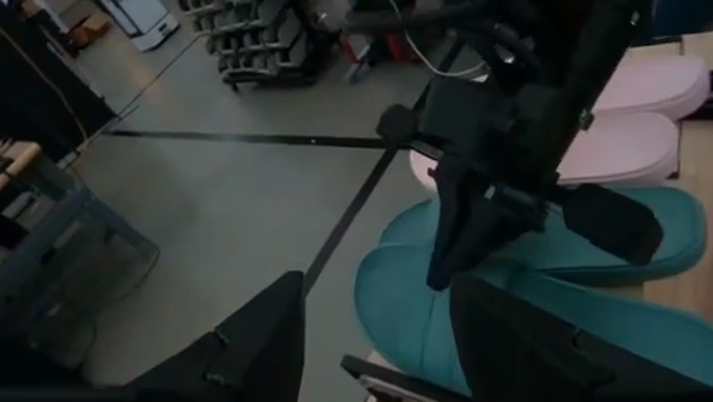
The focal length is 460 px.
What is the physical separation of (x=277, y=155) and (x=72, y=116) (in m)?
2.413

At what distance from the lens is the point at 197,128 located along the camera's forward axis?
11.285 ft

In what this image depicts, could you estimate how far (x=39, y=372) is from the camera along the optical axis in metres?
1.887

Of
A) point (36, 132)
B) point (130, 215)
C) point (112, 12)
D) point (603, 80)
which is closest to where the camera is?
point (603, 80)

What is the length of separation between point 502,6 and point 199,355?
24.9cm

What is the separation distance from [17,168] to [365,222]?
1.536 meters

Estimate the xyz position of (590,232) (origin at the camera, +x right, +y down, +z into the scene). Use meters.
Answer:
(0.120, 0.016, 0.241)

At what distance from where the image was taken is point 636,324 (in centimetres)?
29.0

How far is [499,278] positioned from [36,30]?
4591mm

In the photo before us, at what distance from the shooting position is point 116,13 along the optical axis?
197.07 inches

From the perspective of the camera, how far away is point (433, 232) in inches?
14.16

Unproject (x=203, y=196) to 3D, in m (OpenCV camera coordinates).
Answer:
(-0.921, -0.025, 2.746)

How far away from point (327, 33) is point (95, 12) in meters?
3.513

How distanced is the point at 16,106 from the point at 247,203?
8.245 ft

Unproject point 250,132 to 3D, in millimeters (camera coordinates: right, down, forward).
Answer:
(-701, -451, 3045)

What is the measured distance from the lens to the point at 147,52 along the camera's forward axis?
5327 mm

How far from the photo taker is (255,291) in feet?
6.631

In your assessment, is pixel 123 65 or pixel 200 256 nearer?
pixel 200 256

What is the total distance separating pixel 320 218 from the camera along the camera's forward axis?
2.172m

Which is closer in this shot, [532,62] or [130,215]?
[532,62]

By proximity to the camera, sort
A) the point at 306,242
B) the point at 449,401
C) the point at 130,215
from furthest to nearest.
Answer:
1. the point at 130,215
2. the point at 306,242
3. the point at 449,401

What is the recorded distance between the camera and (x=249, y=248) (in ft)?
7.363

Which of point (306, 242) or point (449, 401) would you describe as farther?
point (306, 242)
